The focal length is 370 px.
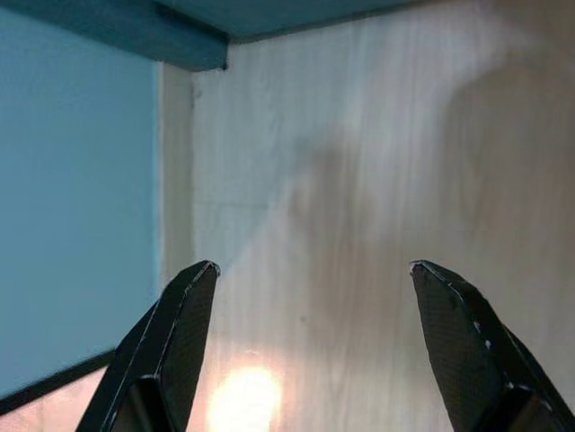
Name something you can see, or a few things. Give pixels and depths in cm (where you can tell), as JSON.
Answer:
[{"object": "light wooden floor", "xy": [359, 179], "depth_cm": 47.0}, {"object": "teal wall", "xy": [73, 197]}]

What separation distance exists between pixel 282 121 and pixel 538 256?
35.6 cm

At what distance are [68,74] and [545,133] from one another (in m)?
0.553

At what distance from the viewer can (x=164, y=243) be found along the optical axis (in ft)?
1.978

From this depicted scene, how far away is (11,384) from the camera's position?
1.462 feet

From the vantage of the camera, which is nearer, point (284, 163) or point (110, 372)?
point (110, 372)

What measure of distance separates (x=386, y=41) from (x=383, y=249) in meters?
0.257

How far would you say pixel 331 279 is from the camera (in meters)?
0.492

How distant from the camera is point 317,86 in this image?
500mm

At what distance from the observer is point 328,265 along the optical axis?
0.494 meters

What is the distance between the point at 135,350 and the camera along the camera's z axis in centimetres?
7.1

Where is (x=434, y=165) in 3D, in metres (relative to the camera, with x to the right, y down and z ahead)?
(0.166, -0.056, 0.422)

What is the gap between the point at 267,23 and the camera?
501 millimetres

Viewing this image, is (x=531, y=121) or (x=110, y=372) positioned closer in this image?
(x=110, y=372)

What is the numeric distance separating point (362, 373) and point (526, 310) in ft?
0.680

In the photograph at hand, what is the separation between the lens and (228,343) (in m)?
0.588

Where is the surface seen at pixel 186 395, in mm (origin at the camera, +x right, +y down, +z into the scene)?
(-23, 39, 78)
